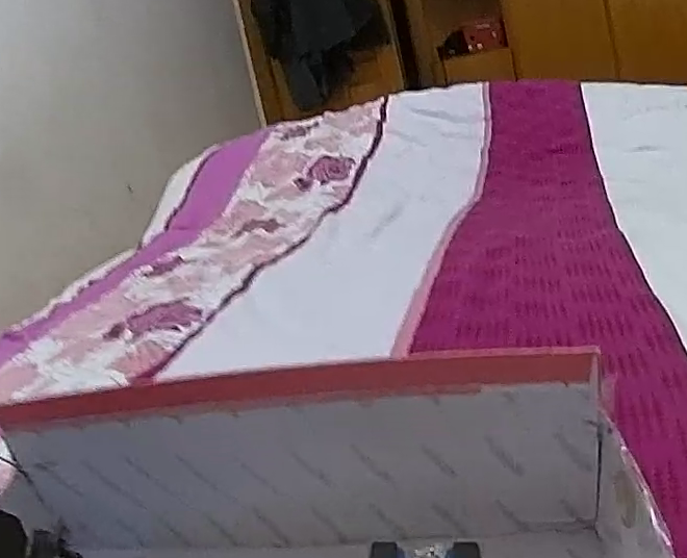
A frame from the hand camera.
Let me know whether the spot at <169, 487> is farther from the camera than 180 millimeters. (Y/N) Y
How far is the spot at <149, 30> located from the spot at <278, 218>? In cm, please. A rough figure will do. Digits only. 197
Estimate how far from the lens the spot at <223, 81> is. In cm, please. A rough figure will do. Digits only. 301
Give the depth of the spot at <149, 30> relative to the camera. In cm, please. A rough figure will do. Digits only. 251
